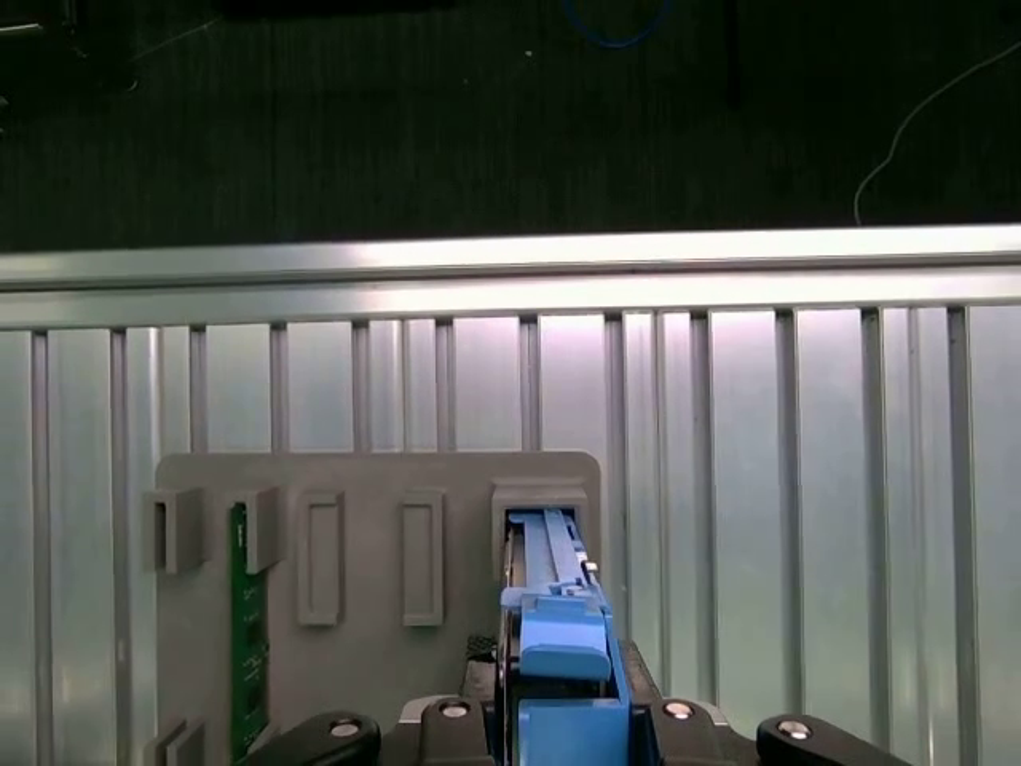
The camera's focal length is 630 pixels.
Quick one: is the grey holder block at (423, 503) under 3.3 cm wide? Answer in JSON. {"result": true}
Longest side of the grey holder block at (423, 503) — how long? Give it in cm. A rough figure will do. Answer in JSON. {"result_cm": 6}
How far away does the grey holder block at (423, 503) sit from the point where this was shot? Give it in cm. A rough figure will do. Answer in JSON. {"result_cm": 28}
